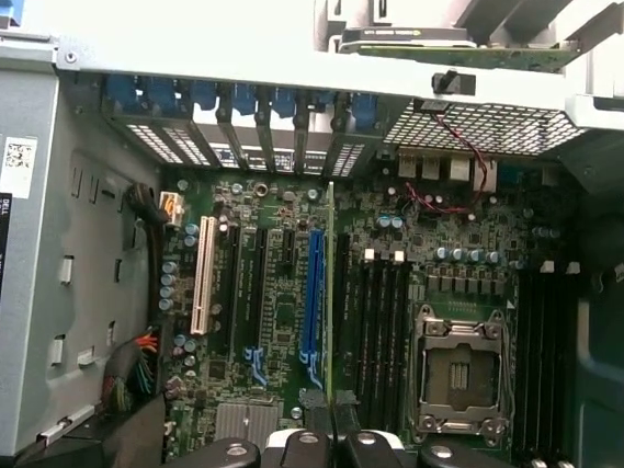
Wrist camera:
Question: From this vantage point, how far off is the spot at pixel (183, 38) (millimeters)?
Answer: 188 mm or so.

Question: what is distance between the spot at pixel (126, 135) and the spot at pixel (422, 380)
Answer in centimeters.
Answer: Around 26.4 cm, point to point.

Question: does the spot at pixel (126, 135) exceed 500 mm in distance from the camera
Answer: no

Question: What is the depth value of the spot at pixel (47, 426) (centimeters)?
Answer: The depth is 19.7 cm.

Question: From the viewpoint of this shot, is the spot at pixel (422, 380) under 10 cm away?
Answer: no

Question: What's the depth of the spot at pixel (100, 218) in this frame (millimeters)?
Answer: It's about 239 mm away.

